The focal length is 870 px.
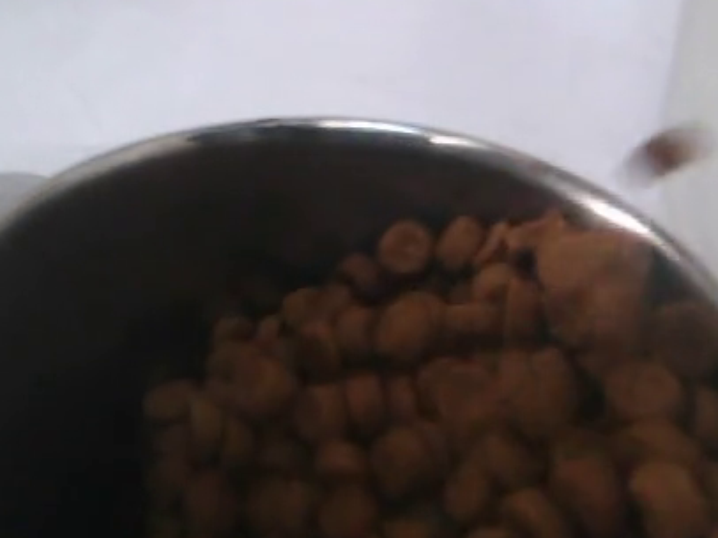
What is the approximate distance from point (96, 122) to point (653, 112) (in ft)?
0.631

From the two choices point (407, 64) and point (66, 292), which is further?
point (407, 64)

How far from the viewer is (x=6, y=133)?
26.4cm

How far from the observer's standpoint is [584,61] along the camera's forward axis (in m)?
0.306

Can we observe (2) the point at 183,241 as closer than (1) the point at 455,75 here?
Yes

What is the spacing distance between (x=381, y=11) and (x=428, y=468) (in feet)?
0.741

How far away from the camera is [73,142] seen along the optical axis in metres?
0.269

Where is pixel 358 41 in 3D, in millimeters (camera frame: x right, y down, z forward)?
(0, -75, 287)

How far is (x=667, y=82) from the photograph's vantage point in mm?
314

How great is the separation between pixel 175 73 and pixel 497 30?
110 millimetres

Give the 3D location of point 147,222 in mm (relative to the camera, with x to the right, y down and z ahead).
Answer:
(-25, -6, 103)

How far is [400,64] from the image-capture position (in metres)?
0.291

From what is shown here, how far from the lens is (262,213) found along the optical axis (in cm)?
10.9

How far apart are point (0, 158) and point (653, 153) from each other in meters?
0.220

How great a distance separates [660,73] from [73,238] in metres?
0.265

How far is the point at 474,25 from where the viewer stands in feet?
0.972

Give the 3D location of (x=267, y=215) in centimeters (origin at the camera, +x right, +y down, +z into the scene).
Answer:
(-1.1, -0.7, 10.9)

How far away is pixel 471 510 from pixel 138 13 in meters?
0.229

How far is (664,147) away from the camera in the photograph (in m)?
0.315

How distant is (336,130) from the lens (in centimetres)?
10.3

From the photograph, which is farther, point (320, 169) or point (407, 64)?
point (407, 64)
